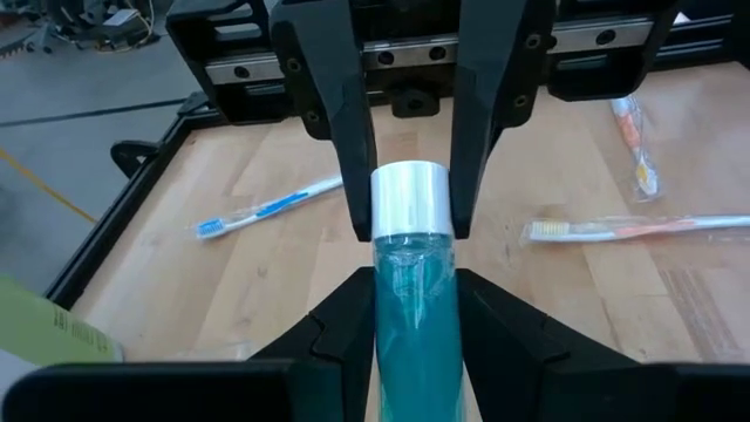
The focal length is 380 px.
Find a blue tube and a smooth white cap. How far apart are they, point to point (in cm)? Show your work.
Blue tube: pixel (420, 362), depth ≈ 8.7 cm
Smooth white cap: pixel (407, 182), depth ≈ 9.8 cm
Difference across the image ≈ 4.2 cm
Depth difference = 9.8 − 8.7 = 1.1 cm
Total distance = √(difference across the image² + depth difference²) = √(4.2² + 1.1²) = 4.3 cm
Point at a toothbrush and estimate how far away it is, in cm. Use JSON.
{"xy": [215, 227], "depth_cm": 40.0}
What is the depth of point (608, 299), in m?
0.28
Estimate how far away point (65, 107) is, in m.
2.95
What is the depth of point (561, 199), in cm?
34.9
